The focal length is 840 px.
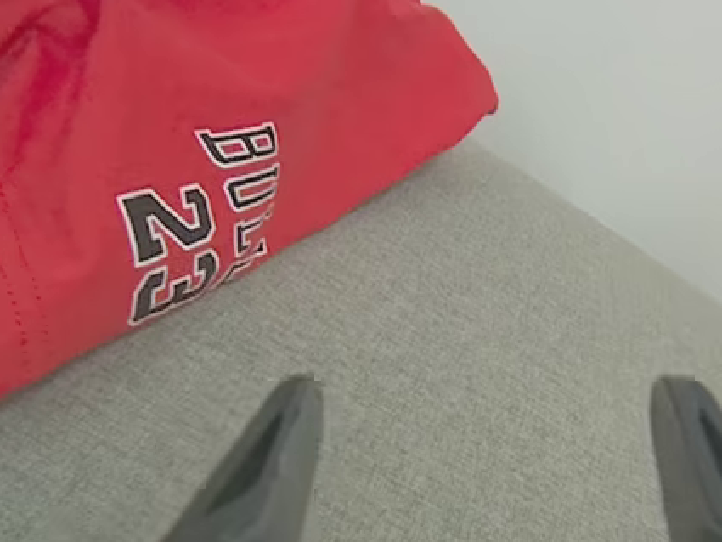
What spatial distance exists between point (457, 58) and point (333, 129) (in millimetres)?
86

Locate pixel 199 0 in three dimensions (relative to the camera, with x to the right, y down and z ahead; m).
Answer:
(-0.041, -0.070, 0.226)

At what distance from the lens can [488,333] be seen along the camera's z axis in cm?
27.3

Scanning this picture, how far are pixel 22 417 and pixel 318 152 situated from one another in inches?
4.57

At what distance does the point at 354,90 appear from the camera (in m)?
0.27

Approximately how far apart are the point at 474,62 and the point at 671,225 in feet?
0.92

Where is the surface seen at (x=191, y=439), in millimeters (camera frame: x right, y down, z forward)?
(-39, 39, 197)

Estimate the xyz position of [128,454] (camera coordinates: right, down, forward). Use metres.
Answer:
(-0.051, 0.041, 0.189)

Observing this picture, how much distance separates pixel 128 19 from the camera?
7.97 inches

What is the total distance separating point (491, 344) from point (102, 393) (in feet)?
0.41

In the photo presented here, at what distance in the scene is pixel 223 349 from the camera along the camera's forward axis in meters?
0.22

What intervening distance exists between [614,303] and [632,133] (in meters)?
0.24

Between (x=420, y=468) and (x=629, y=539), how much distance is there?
2.67 inches

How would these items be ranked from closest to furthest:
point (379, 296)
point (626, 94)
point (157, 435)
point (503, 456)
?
point (157, 435) → point (503, 456) → point (379, 296) → point (626, 94)

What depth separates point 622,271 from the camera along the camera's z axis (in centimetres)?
36.5

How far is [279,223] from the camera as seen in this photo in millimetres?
252

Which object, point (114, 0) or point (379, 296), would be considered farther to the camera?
point (379, 296)

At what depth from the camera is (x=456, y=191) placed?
34.4 centimetres

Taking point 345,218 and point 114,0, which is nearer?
point 114,0

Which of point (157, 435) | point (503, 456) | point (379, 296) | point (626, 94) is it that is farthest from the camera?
point (626, 94)

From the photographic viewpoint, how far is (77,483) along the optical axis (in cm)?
17.9

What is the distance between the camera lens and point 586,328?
305 mm
